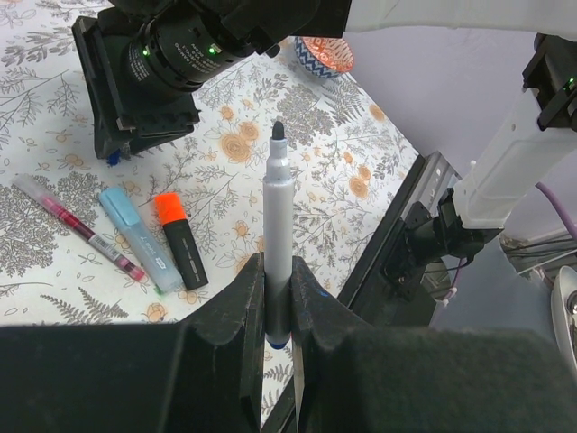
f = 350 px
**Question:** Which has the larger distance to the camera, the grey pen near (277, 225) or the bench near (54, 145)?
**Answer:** the bench

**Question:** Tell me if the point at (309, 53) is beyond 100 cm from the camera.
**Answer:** no

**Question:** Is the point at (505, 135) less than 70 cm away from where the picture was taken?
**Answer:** yes

